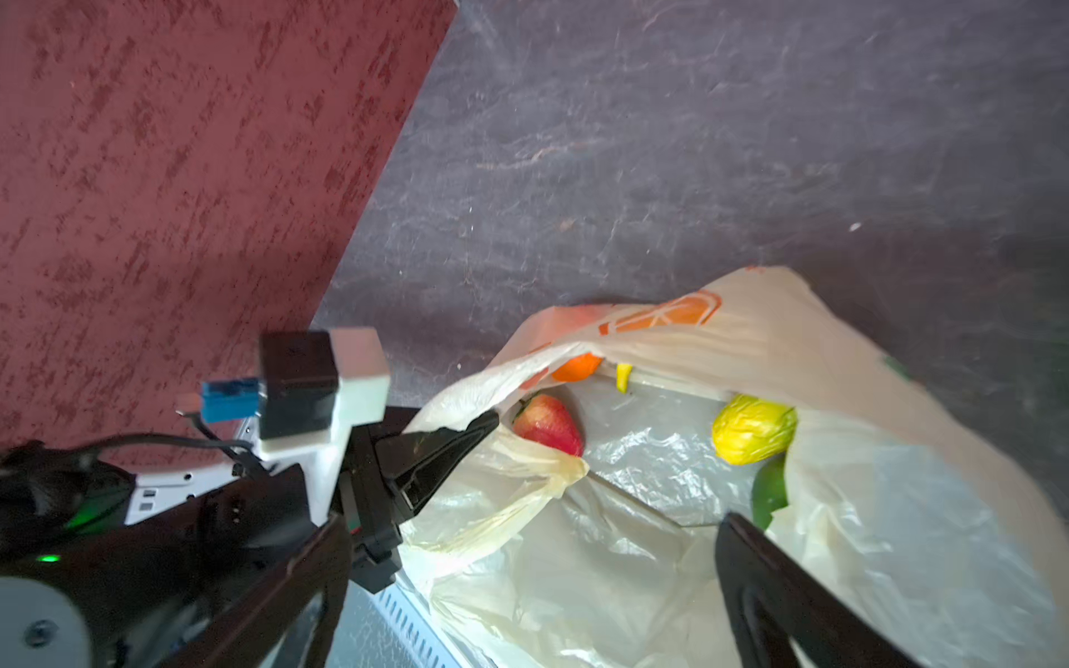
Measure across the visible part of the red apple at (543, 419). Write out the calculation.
True span ≈ 5.9 cm
Endpoints: (521, 411), (579, 432)
Apparent span = √((579 - 521)² + (432 - 411)²) = 62 px
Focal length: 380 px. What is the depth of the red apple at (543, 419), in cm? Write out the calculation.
Distance from the camera = focal length · true span / apparent span = 380 · 5.9 / 62 = 36.2 cm
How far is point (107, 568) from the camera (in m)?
0.132
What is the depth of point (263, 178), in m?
0.584
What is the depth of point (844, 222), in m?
0.322
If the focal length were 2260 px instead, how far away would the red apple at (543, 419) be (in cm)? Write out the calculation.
Distance from the camera = focal length · true span / apparent span = 2260 · 5.9 / 62 = 215.1 cm
